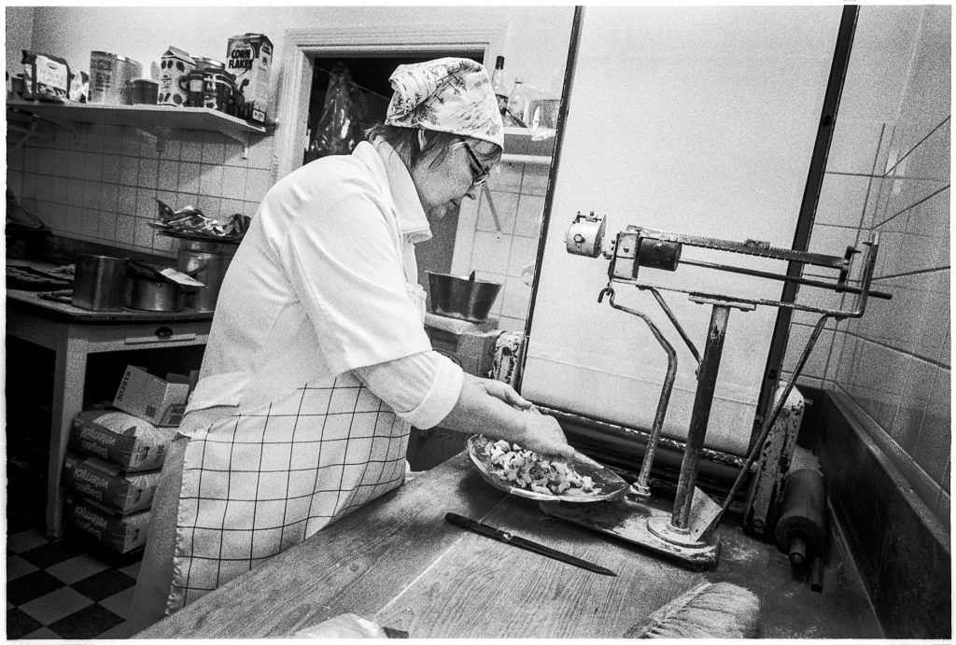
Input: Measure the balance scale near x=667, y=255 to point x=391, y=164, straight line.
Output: Approximately 0.55 metres
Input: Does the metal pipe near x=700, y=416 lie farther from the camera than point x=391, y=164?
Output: No
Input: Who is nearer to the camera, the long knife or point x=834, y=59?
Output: The long knife
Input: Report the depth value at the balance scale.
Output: Approximately 1.17 metres
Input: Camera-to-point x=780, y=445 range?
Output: Approximately 1.30 metres
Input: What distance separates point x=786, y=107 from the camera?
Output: Approximately 1.38 metres
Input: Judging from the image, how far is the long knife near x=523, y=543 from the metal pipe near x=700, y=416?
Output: Approximately 0.36 metres
